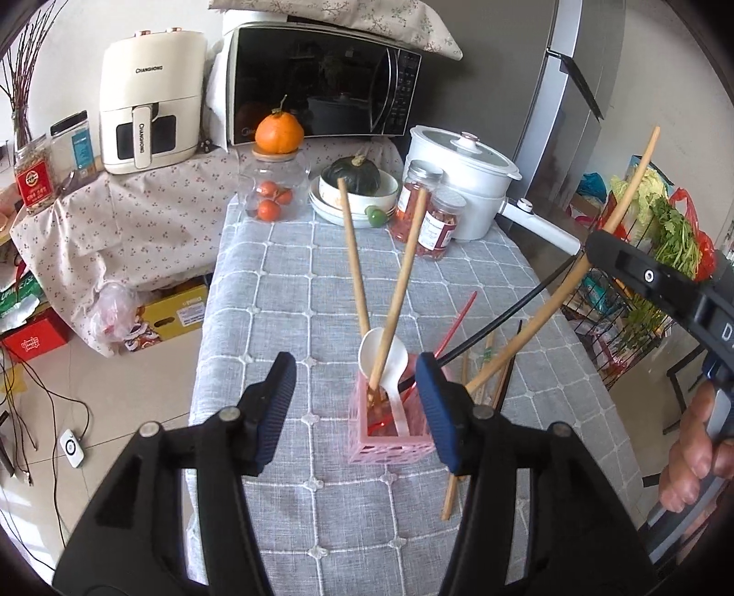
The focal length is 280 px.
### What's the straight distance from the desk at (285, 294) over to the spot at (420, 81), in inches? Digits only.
32.4

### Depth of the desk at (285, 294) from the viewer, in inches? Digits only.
14.7

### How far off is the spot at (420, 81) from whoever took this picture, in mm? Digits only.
717

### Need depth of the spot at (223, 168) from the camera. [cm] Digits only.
50.8

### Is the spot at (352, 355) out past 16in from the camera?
Nope

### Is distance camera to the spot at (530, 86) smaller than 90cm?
Yep

